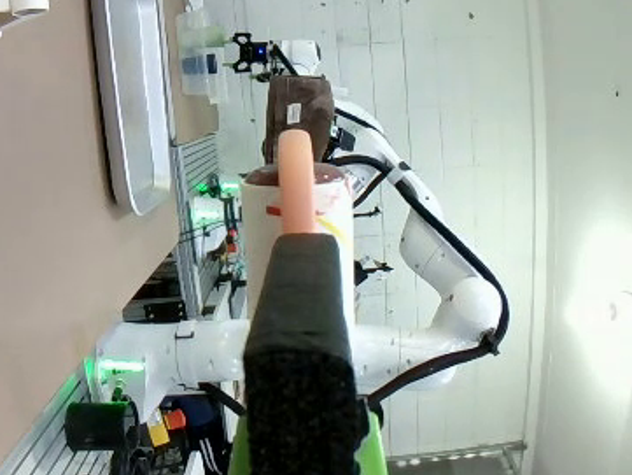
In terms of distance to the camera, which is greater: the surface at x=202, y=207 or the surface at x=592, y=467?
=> Looks like the surface at x=592, y=467.
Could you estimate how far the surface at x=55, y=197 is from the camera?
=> Approximately 61 cm.
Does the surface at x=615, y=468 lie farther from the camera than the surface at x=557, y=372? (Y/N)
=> N.
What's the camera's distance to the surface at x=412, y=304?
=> Estimated at 403 cm.
